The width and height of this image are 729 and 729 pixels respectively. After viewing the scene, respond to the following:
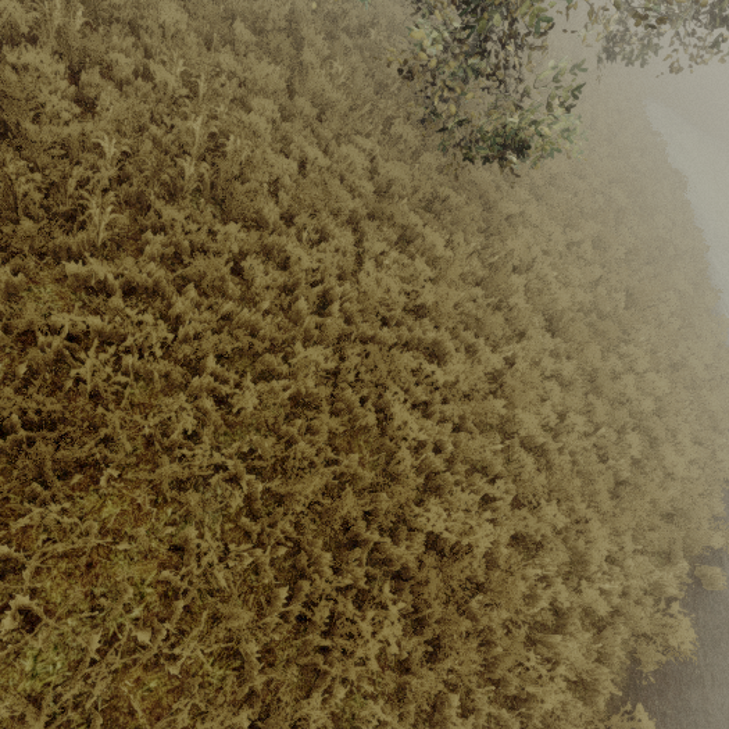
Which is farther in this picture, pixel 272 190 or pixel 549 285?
pixel 549 285

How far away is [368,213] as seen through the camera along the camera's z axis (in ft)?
26.9

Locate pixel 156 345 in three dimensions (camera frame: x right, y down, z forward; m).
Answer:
(-2.27, -0.21, 4.84)

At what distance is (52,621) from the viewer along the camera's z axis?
10.9ft

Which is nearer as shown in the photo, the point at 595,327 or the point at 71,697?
the point at 71,697

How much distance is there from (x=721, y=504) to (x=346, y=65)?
41.2 feet

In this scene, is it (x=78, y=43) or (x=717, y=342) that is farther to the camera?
(x=717, y=342)

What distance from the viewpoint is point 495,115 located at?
700 centimetres

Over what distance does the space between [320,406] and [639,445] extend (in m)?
7.26

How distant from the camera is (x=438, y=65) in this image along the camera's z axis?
7.39 meters

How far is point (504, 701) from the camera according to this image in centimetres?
537

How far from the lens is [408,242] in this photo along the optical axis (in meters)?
8.58

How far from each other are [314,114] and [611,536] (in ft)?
29.8

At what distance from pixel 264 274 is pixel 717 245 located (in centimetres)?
2615

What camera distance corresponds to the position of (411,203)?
8.67 meters

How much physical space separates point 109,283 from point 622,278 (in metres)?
12.4

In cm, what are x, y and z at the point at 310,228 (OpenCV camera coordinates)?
(-82, -205, 672)

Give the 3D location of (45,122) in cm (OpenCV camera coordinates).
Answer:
(-378, -286, 528)

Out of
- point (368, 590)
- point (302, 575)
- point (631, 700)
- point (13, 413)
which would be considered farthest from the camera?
point (631, 700)

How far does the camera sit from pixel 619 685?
21.2ft

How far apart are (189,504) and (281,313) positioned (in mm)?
2754

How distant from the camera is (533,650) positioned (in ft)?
18.9

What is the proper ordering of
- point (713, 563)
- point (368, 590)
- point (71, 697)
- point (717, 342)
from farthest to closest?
point (717, 342), point (713, 563), point (368, 590), point (71, 697)
